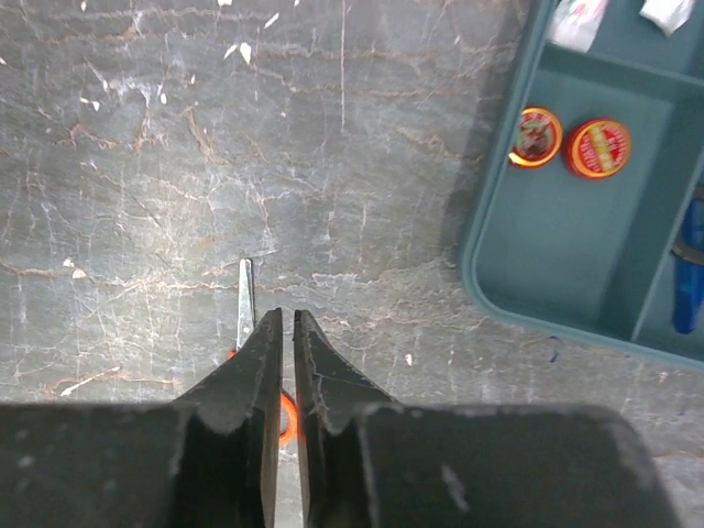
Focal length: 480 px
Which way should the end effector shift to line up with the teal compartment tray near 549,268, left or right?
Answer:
In this image, the teal compartment tray near 549,268 sits on the gripper's right.
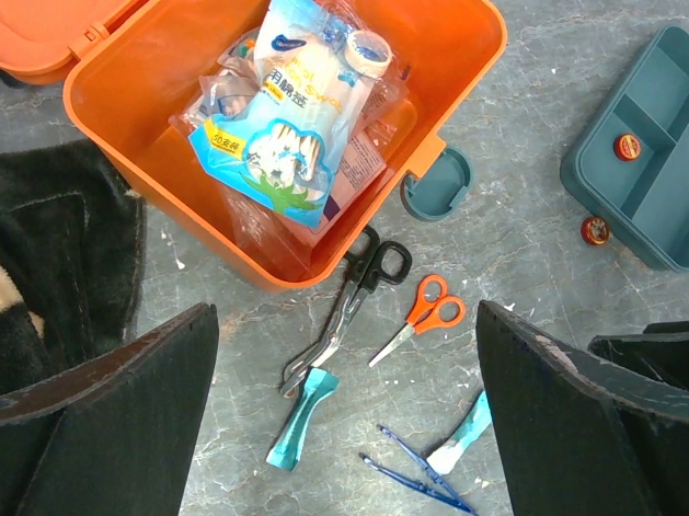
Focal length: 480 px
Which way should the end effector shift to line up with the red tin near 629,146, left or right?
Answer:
In this image, the red tin near 629,146 sits on the gripper's right.
